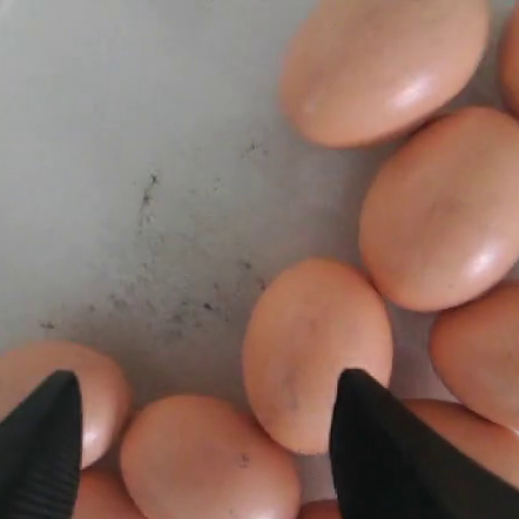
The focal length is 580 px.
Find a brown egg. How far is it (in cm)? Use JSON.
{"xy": [452, 206], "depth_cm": 14.8}
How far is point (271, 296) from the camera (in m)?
0.176
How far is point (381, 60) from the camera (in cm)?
14.7
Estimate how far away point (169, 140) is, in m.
0.202
